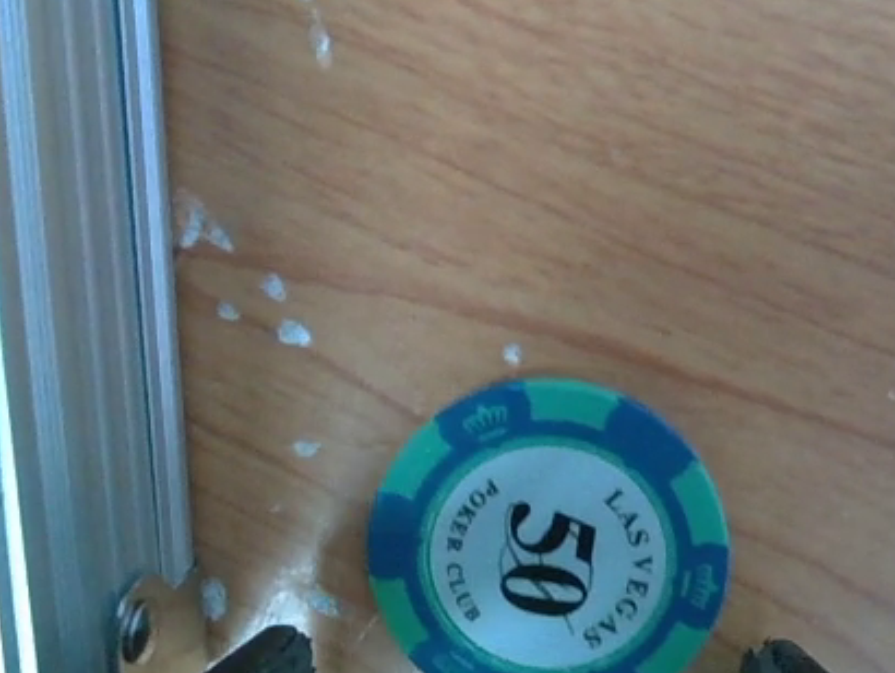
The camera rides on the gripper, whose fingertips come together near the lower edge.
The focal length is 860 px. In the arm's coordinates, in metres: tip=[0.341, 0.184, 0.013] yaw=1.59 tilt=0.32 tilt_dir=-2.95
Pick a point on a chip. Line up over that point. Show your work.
Chip: at (549, 547)
Going straight down, the gripper lands at: (539, 663)
Gap right in the picture ~ 0.001 m
Gap up in the picture ~ 0.014 m
Picture right, in the arm's axes = (cos(yaw), sin(yaw)) = (cos(1.59), sin(1.59)) = (-0.019, 1.000)
Picture up, in the arm's axes = (-sin(yaw), cos(yaw)) = (-1.000, -0.019)
Move = gap right * picture right + gap up * picture up = 0.001 * (-0.019, 1.000) + 0.014 * (-1.000, -0.019) = (-0.014, 0.001) m
Goal = tip + move = (0.341, 0.184) + (-0.014, 0.001) = (0.327, 0.185) m
Distance to move = sqrt((-0.014)**2 + 0.001**2) = 0.014 m
Already lined up (within 0.02 m)? 0.014 < 0.02, so yes
